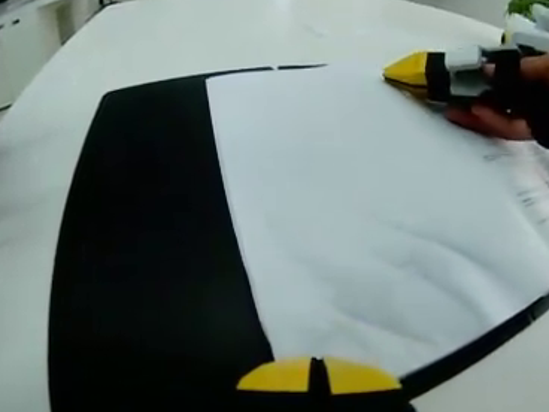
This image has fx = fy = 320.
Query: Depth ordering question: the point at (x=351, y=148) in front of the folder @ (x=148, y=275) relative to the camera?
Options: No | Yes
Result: No
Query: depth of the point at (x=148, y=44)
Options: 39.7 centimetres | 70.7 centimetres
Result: 39.7 centimetres
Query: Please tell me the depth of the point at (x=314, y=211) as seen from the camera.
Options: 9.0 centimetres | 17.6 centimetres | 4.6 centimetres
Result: 17.6 centimetres
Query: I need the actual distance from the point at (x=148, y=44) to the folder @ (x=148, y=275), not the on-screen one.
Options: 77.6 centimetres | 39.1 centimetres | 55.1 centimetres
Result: 39.1 centimetres
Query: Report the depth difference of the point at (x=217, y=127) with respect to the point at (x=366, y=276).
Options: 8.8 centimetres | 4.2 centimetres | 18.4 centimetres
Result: 8.8 centimetres
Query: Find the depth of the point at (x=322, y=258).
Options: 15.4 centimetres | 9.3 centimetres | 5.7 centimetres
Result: 15.4 centimetres
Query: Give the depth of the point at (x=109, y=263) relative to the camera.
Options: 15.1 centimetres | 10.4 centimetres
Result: 15.1 centimetres
